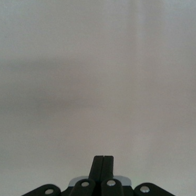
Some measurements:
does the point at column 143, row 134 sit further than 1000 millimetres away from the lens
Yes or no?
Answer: No.
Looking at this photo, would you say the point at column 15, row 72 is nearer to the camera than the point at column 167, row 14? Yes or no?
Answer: No.
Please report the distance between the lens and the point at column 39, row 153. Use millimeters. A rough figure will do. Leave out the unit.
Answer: 614
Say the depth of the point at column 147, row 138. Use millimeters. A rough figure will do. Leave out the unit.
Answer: 576
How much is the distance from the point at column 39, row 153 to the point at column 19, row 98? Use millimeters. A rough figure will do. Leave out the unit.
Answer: 172
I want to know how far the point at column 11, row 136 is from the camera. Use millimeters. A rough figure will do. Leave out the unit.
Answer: 598
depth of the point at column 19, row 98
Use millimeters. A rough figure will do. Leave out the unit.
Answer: 554
